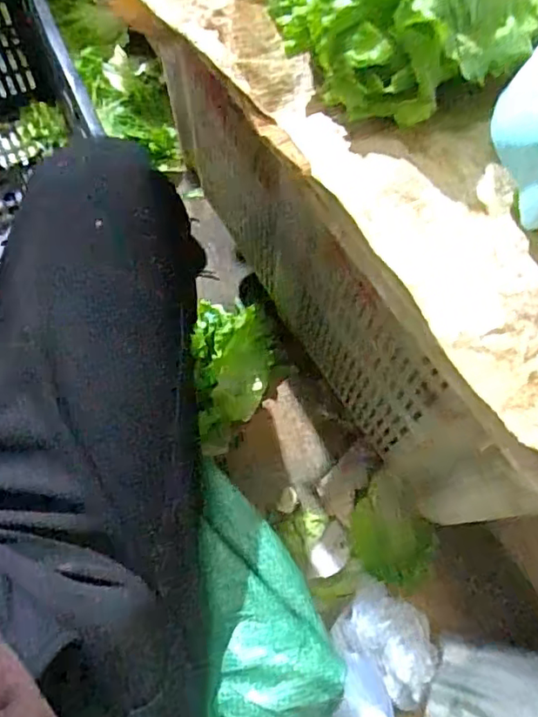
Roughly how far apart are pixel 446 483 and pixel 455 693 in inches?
13.31

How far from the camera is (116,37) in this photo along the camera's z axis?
105.2 cm

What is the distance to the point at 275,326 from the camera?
2.716ft

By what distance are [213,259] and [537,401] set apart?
0.672m

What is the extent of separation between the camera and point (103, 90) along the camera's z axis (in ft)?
3.220

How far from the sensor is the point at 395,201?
13.70 inches

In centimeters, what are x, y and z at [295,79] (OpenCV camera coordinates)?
(1.9, -20.1, 41.5)

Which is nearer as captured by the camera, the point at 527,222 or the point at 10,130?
the point at 527,222

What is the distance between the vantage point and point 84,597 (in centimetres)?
33.1

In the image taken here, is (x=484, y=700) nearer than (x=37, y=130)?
Yes

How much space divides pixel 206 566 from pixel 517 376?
0.258 meters

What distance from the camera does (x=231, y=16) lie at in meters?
0.397

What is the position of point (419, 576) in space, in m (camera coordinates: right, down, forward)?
(0.195, 0.281, 0.781)

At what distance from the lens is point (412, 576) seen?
78.2cm

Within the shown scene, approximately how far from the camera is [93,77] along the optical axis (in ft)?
3.187

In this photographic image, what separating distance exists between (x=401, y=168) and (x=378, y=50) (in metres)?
0.068

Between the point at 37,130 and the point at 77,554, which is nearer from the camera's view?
the point at 77,554

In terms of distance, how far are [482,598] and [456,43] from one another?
0.654 meters

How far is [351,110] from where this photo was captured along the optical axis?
1.183 ft

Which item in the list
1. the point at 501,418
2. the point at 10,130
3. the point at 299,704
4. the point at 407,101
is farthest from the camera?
the point at 10,130

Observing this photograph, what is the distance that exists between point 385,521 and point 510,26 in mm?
593

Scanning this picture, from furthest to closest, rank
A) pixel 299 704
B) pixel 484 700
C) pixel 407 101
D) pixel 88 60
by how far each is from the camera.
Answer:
pixel 88 60, pixel 484 700, pixel 299 704, pixel 407 101

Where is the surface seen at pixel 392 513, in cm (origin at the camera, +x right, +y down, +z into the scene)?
(16.0, 20.0, 77.7)
